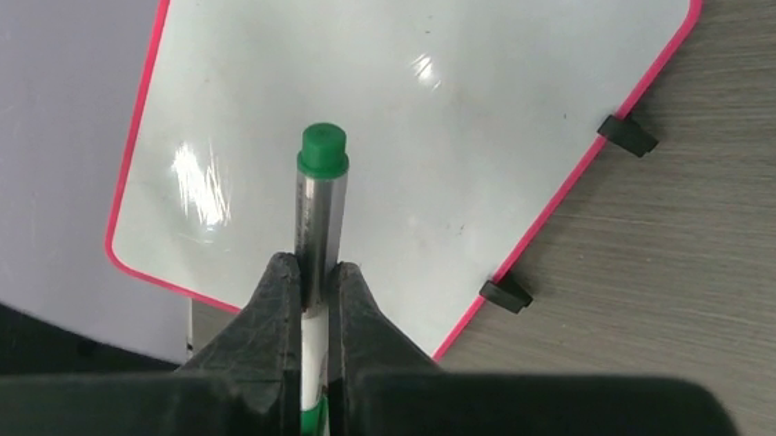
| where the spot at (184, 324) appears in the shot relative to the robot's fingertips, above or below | below |
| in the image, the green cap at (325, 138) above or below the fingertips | above |
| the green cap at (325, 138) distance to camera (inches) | 4.7 |
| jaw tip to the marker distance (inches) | 1.3 |
